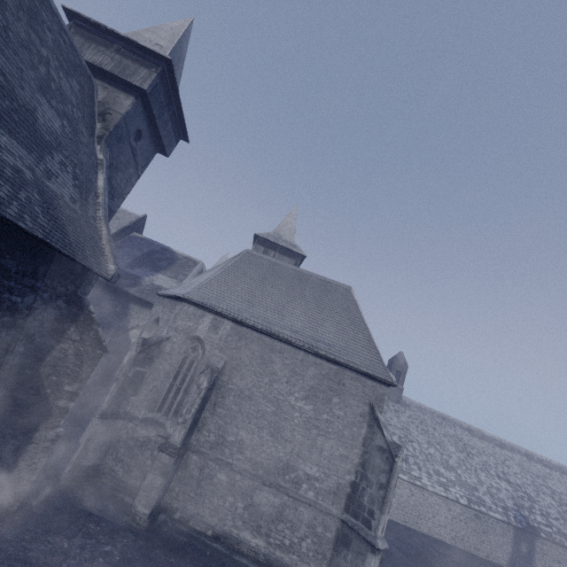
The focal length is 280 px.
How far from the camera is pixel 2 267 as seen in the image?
608 cm

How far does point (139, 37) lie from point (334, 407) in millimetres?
17874

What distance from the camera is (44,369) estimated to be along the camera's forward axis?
8281mm

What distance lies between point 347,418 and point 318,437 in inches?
54.6

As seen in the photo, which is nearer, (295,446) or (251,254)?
(295,446)

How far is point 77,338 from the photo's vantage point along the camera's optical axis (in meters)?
8.72

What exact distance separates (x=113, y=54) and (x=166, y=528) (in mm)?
17497

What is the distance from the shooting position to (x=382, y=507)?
385 inches

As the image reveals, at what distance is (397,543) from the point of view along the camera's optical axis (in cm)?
1692

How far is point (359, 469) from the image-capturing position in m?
10.8

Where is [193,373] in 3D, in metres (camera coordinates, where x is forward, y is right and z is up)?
(12.35, -3.92, -3.92)

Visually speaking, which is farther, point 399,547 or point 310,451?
point 399,547

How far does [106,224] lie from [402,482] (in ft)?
83.8

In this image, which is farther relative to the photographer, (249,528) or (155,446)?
(155,446)

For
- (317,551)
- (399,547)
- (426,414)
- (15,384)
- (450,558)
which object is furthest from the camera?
(426,414)

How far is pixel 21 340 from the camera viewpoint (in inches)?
293

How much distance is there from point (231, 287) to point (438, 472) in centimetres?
2297

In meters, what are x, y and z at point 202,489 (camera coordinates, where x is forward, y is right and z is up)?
(10.70, -3.06, -7.78)

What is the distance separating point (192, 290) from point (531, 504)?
1287 inches

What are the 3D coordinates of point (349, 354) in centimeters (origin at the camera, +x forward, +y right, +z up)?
(1252, 291, -315)

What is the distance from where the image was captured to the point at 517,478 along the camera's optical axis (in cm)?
2588

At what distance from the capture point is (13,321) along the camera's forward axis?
273 inches

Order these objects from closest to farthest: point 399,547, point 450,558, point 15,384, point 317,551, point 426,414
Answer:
point 15,384 → point 317,551 → point 399,547 → point 450,558 → point 426,414
